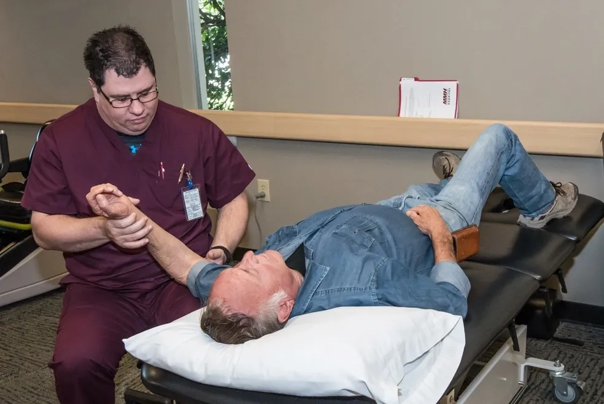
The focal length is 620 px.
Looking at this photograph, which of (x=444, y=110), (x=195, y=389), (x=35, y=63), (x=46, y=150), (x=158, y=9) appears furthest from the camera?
(x=35, y=63)

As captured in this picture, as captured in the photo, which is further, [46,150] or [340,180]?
[340,180]

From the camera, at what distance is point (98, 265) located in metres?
1.82

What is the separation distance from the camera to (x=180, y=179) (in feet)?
6.26

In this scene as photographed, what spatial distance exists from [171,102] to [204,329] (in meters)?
2.32

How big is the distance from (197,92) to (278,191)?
2.53 ft

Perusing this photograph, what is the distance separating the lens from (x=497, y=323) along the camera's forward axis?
4.93 feet

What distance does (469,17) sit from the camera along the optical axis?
8.06ft

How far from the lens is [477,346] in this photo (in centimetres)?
140

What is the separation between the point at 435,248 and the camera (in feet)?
5.51

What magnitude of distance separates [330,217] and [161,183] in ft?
1.74

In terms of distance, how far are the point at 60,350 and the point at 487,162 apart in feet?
4.59

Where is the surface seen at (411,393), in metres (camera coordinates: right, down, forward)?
(0.23, 0.40, 1.28)

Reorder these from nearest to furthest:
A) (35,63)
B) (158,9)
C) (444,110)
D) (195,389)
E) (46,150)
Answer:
1. (195,389)
2. (46,150)
3. (444,110)
4. (158,9)
5. (35,63)

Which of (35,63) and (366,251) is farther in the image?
(35,63)

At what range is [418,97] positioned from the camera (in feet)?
8.66

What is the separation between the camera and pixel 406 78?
2654 millimetres

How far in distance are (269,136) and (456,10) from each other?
42.8 inches

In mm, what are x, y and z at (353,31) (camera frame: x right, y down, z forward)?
(232, -759, 2752)

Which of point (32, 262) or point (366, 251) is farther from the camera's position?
point (32, 262)

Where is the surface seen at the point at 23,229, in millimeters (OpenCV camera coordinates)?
(-1315, 131, 2912)

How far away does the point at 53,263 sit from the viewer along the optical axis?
10.3 feet

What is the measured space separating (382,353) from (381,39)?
5.89 feet
